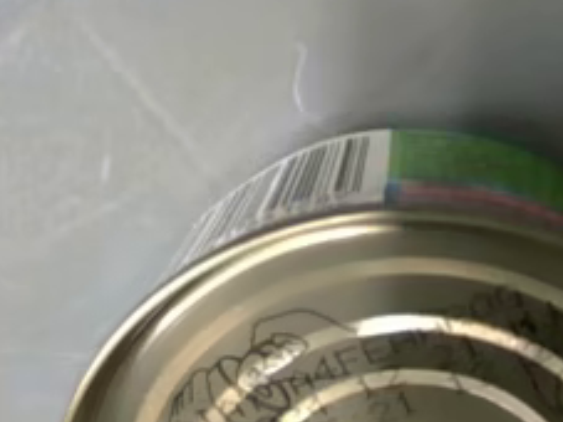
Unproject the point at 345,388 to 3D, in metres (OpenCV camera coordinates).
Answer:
(0.006, 0.015, 0.071)

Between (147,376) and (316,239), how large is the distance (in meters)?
0.020

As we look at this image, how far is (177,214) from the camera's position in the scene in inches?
4.34

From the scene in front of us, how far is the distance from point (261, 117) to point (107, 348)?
40 millimetres

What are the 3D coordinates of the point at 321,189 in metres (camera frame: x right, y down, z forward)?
(0.004, -0.002, 0.076)

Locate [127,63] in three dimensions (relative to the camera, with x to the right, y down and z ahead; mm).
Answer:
(-19, -18, 104)

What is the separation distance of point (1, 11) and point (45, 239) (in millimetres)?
30

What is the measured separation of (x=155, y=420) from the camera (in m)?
0.076

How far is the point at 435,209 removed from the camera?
6.7cm

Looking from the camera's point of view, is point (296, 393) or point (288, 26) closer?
point (296, 393)

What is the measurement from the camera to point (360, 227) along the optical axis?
0.068 meters

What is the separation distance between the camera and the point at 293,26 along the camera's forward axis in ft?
0.323

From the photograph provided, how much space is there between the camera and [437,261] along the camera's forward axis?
68 millimetres

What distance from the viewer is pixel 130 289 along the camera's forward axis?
11.5 cm

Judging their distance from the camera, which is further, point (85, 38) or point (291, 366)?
point (85, 38)

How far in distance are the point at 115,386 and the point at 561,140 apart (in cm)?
6.0

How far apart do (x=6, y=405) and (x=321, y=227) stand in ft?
0.249

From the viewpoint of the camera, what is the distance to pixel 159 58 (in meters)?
0.103

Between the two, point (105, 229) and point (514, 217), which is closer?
point (514, 217)

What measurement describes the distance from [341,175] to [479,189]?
0.046 ft

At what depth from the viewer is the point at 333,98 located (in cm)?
10.1
